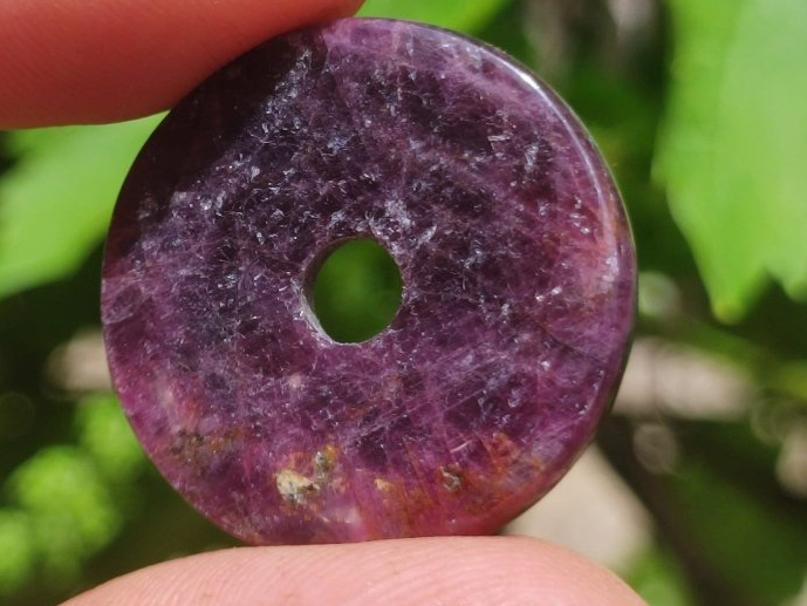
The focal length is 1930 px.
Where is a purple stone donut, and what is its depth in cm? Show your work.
Location: (453, 326)
Edge pixels: (145, 444), (583, 131)
Size in the image = √((583 - 145)² + (444 - 131)²) = 538 px
True size ≈ 2.9 cm
Depth = focal length · true size / size in the image = 1930 · 2.9 / 538 = 10.4 cm
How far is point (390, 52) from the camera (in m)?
0.106
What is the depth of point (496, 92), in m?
0.104
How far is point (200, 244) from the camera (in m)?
0.107
